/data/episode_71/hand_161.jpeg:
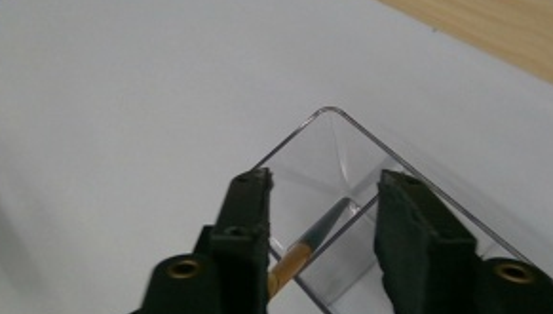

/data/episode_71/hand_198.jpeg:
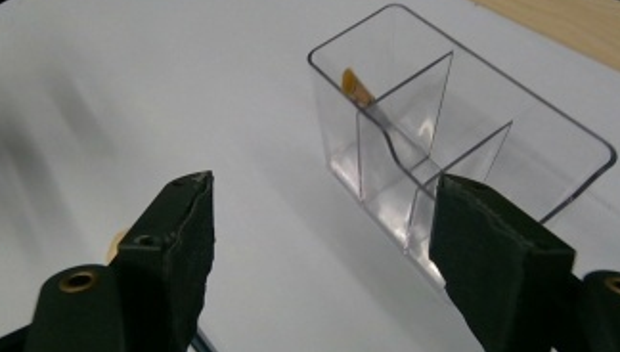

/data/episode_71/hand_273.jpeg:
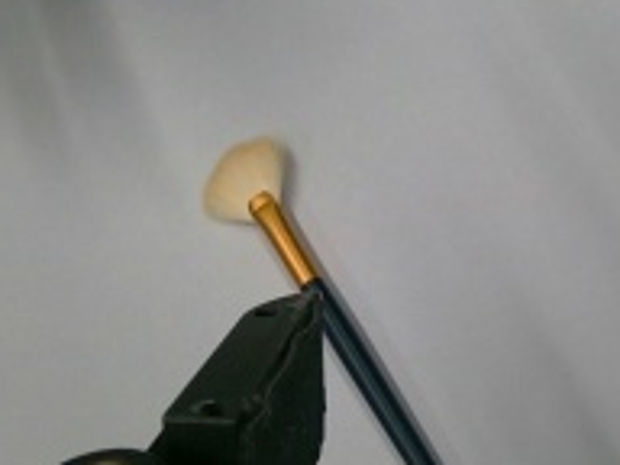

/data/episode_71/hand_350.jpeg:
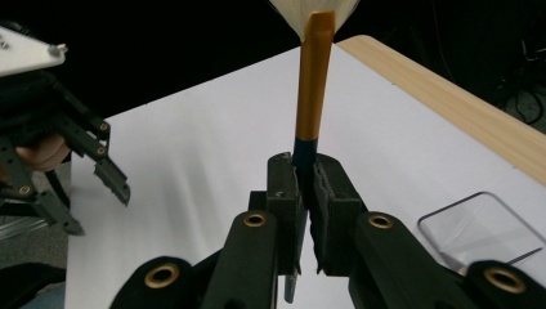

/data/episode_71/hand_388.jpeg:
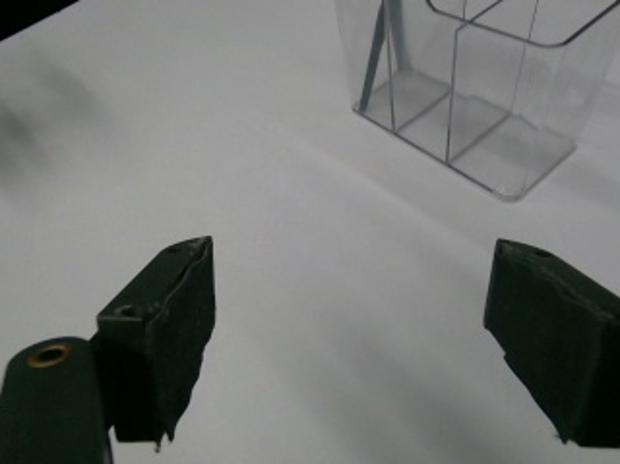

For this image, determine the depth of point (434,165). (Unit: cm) 23.7cm or so.
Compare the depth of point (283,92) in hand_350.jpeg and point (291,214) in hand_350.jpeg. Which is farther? Point (283,92) in hand_350.jpeg is further.
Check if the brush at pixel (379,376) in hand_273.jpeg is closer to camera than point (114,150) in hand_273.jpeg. yes
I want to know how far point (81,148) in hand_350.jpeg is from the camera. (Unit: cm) Maybe 23.2cm.
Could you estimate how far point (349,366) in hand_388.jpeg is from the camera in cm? Roughly 18.0cm from the viewpoint.
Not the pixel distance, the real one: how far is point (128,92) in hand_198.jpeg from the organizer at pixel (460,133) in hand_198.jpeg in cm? 27.7cm
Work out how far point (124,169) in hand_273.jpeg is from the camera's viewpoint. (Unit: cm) Approximately 25.0cm.
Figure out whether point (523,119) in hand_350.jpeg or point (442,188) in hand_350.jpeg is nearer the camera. Should be point (442,188) in hand_350.jpeg.
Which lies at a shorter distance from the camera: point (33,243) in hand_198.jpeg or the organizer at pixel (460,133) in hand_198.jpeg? Closer: the organizer at pixel (460,133) in hand_198.jpeg
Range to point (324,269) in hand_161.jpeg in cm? Point (324,269) in hand_161.jpeg sits about 24.3cm away.
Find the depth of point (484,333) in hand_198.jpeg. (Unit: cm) Maybe 8.2cm.
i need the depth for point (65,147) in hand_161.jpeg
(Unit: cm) About 33.7cm.
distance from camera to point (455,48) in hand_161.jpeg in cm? It's 30.0cm away.
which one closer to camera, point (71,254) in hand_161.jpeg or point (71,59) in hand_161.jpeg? It looks like point (71,254) in hand_161.jpeg is nearer.
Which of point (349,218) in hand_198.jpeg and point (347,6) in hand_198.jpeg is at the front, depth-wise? That would be point (349,218) in hand_198.jpeg.
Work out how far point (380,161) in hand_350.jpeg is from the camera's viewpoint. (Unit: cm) Looks like 34.8cm.
